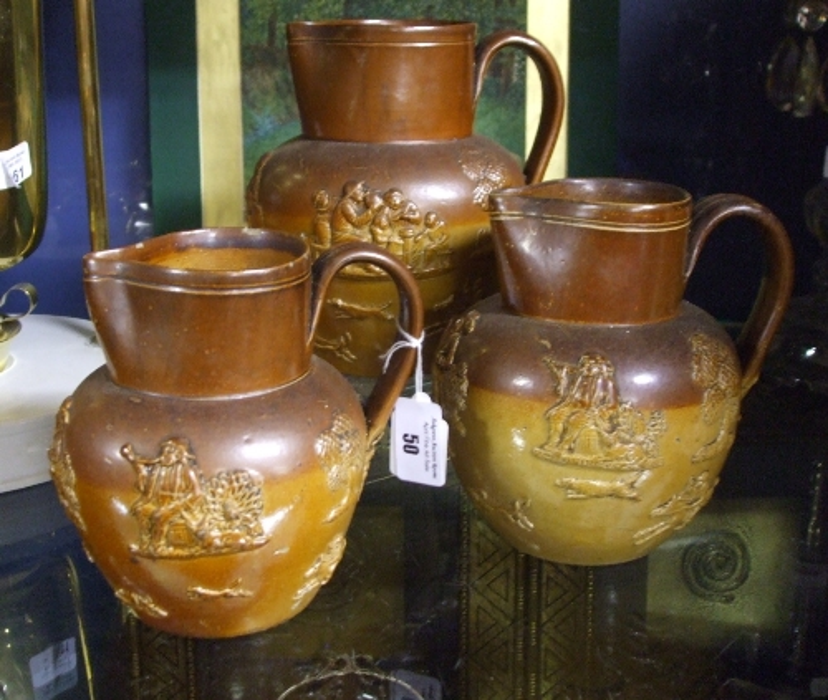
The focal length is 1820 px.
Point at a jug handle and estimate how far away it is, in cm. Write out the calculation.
Position in the image: (770, 278)
Edges: (732, 194), (755, 381)
Apparent size = sqrt((755 - 732)^2 + (381 - 194)^2) = 188 px
True size: about 8.8 cm
Distance from the camera = focal length * true size / apparent size = 1820 * 8.8 / 188 = 85.2 cm
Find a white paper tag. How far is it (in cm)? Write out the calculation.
Position in the image: (419, 441)
Edges: (414, 394), (426, 485)
Apparent size = sqrt((426 - 414)^2 + (485 - 394)^2) = 92 px
True size: about 4.2 cm
Distance from the camera = focal length * true size / apparent size = 1820 * 4.2 / 92 = 83.1 cm
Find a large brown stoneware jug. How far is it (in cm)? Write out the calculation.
Position in the image: (219, 427)
Edges: (192, 636), (242, 229)
Apparent size = sqrt((242 - 192)^2 + (636 - 229)^2) = 410 px
True size: about 16.7 cm
Distance from the camera = focal length * true size / apparent size = 1820 * 16.7 / 410 = 74.1 cm
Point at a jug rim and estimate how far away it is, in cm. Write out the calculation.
Position in the image: (201, 277)
Edges: (83, 263), (308, 257)
Apparent size = sqrt((308 - 83)^2 + (263 - 257)^2) = 225 px
True size: about 9.2 cm
Distance from the camera = focal length * true size / apparent size = 1820 * 9.2 / 225 = 74.4 cm
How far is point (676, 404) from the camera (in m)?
0.790
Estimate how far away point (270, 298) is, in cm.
74.0
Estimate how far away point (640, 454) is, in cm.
78.6
